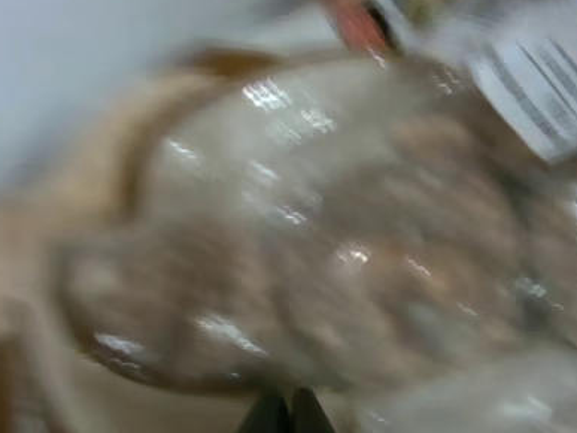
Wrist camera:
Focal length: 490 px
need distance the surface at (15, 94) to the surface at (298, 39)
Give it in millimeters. They're about 100 mm apart.
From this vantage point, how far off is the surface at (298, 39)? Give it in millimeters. I'd say 177 mm.
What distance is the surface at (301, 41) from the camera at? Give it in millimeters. 177 mm or so.
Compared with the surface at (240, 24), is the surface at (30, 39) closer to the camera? Yes
